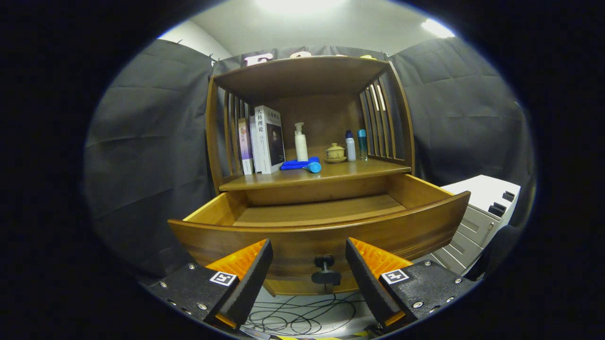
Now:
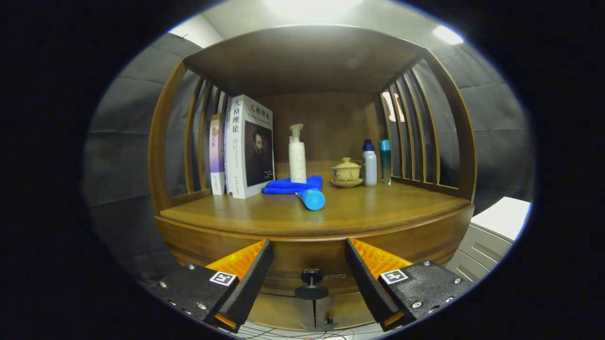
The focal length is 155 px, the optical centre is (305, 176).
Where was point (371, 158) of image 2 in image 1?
[351, 143]
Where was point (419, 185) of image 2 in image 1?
[386, 160]
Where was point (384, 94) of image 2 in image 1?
[362, 94]
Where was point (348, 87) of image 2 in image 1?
[334, 91]
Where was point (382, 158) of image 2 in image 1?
[359, 142]
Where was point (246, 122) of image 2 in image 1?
[267, 124]
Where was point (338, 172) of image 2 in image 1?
[329, 153]
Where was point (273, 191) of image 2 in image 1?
[288, 167]
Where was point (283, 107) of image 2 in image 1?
[287, 109]
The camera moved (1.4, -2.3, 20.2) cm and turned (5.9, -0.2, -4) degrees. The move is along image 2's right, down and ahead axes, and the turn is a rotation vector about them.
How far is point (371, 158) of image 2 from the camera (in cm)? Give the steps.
In image 1: (351, 143)
Lens distortion: too large to triangulate
Estimated depth: about 37.4 cm
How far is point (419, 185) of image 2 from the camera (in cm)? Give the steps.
In image 1: (386, 160)
Lens distortion: too large to triangulate
Estimated depth: about 30.1 cm
